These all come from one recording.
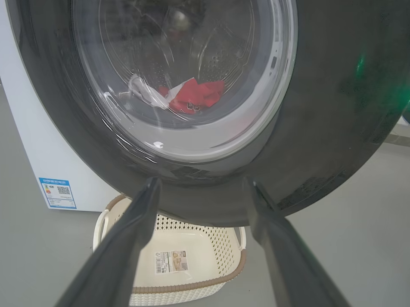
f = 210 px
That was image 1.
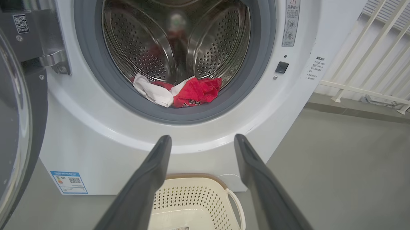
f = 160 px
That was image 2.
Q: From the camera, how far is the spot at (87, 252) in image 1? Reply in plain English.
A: From where the picture was taken, the spot at (87, 252) in image 1 is about 495 mm away.
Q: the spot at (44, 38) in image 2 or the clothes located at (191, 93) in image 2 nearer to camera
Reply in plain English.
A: Comparing the spot at (44, 38) in image 2 and the clothes located at (191, 93) in image 2, the smaller distance from the camera belongs to the spot at (44, 38) in image 2.
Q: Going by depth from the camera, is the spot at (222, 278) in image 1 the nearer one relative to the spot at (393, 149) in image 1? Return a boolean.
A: true
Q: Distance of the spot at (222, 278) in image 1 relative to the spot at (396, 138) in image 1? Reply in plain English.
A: The real-world distance between the spot at (396, 138) in image 1 and the spot at (222, 278) in image 1 is approximately 1626 mm.
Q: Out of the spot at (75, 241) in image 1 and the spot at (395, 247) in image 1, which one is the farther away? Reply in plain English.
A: Of the spot at (75, 241) in image 1 and the spot at (395, 247) in image 1, the one with the larger depth is the spot at (395, 247) in image 1.
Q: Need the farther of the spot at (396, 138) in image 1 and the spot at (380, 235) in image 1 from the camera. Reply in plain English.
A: Of the pair the spot at (396, 138) in image 1 and the spot at (380, 235) in image 1, the one farther out is the spot at (396, 138) in image 1.
